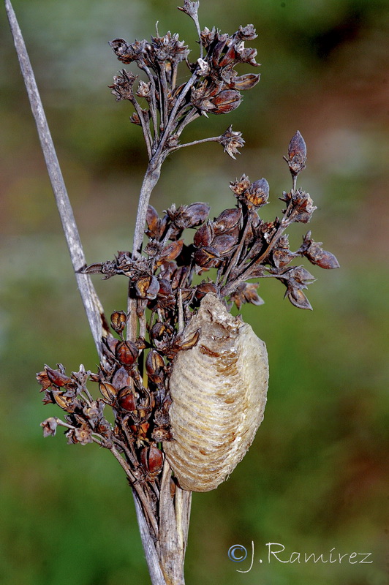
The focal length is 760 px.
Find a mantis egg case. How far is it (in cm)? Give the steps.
Position in the image: (215, 398)
Opposite edges: (200, 490), (224, 306)
Span in pixels = sqrt((224 - 200)**2 + (490 - 306)**2) = 186 px
Physical span ~ 2.9 cm
Depth = focal length * physical span / span in pixels = 760 * 2.9 / 186 = 11.8 cm
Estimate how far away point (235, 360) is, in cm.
11.8
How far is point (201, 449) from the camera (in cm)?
11.9
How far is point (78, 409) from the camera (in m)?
0.117
